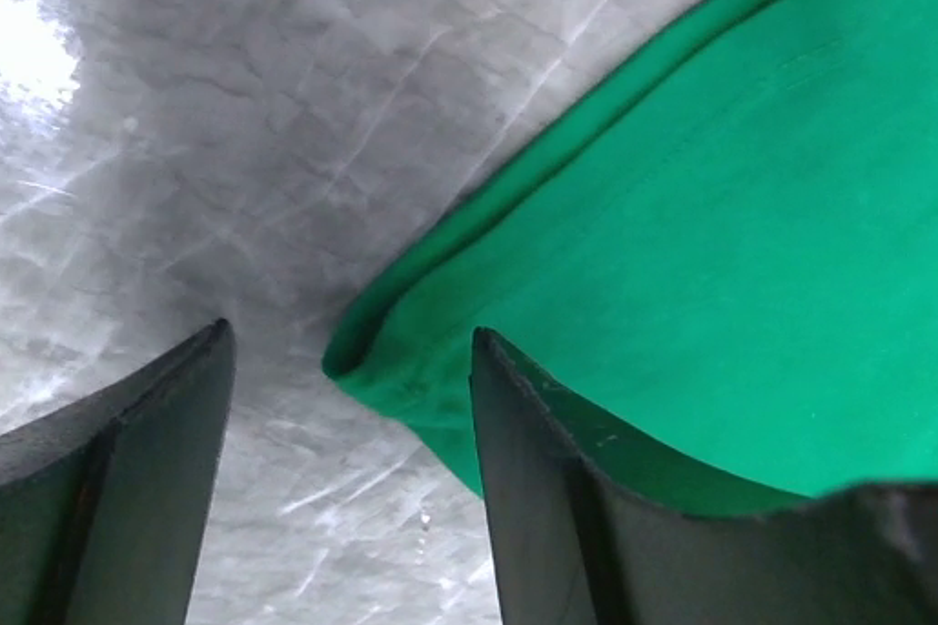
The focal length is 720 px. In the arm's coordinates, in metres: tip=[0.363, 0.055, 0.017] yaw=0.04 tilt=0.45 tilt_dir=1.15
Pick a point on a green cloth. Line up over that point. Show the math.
Green cloth: pixel (720, 250)
Spot straight below the gripper: (343, 325)
Offset right in the picture ~ 0.088 m
Offset up in the picture ~ 0.012 m
Picture right, in the arm's axes = (cos(yaw), sin(yaw)) = (cos(0.04), sin(0.04)) = (0.999, 0.040)
Picture up, in the arm's axes = (-sin(yaw), cos(yaw)) = (-0.040, 0.999)
Move = offset right * picture right + offset up * picture up = 0.088 * (0.999, 0.040) + 0.012 * (-0.040, 0.999) = (0.087, 0.016) m
New position = tip + move = (0.363, 0.055) + (0.087, 0.016) = (0.450, 0.071) m
Distance to move = sqrt(0.087**2 + 0.016**2) = 0.088 m
Lined up before moving (within 0.02 m)? 0.088 >= 0.02, so no
